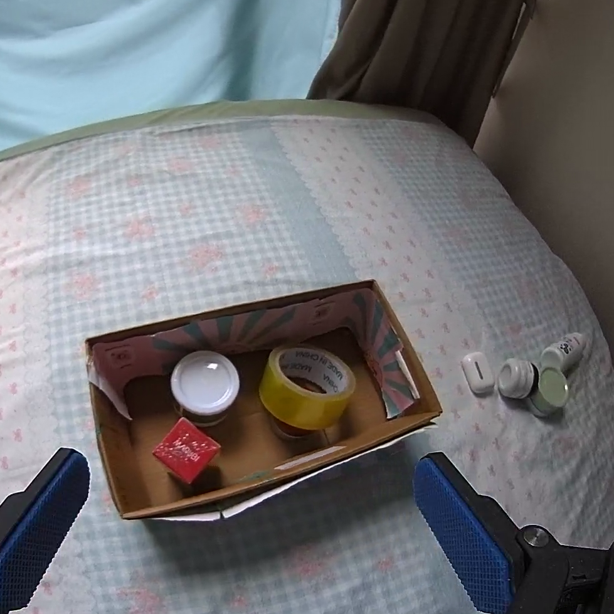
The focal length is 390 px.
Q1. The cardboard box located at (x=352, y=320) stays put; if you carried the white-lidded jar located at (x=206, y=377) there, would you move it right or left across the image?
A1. right

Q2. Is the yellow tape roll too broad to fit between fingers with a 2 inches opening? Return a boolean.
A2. true

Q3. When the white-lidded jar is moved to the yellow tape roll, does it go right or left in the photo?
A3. right

